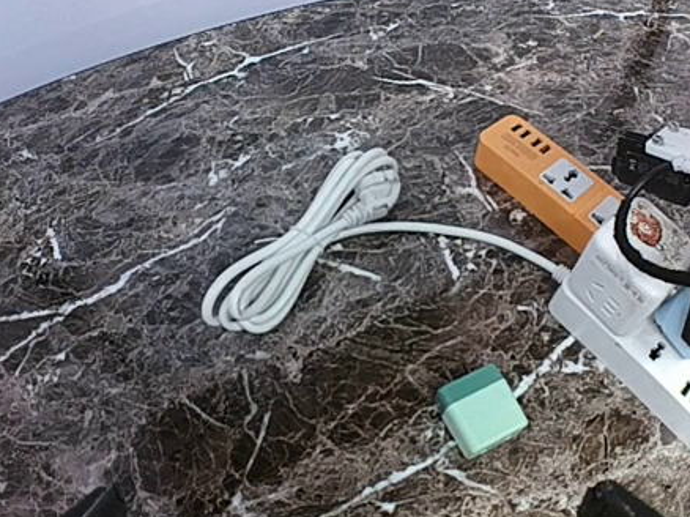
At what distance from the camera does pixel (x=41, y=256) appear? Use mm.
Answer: 404
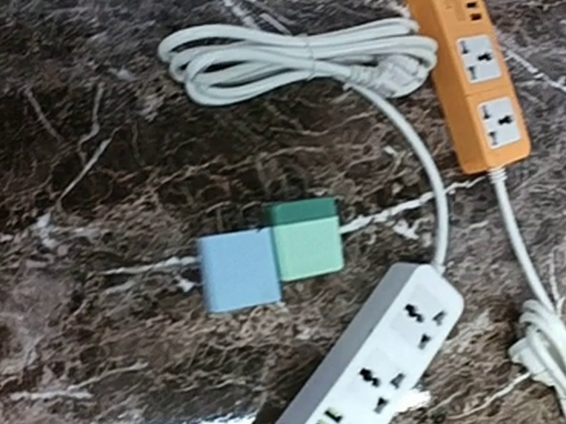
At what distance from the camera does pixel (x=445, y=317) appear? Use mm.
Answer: 328
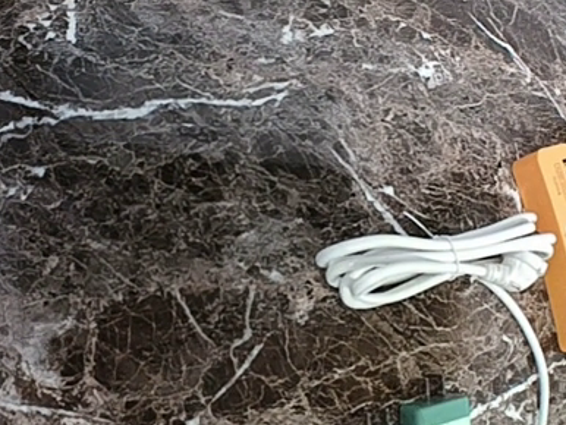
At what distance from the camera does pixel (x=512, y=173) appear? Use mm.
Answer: 378
